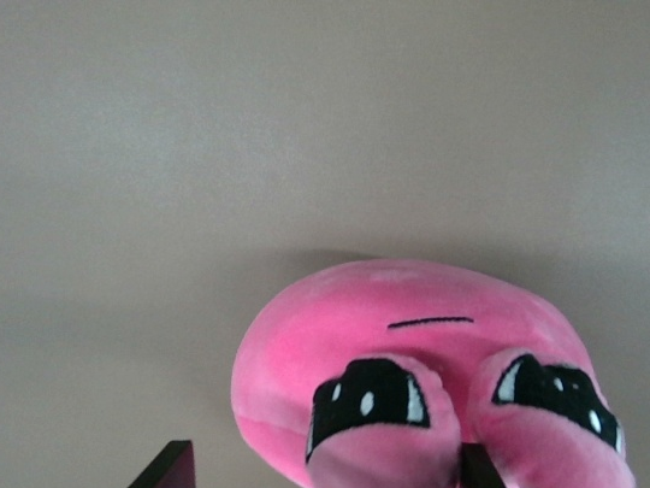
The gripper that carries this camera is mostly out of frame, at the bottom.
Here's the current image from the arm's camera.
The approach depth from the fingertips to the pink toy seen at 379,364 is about 0.5 centimeters.
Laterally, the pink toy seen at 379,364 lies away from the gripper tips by 1.9 centimeters right.
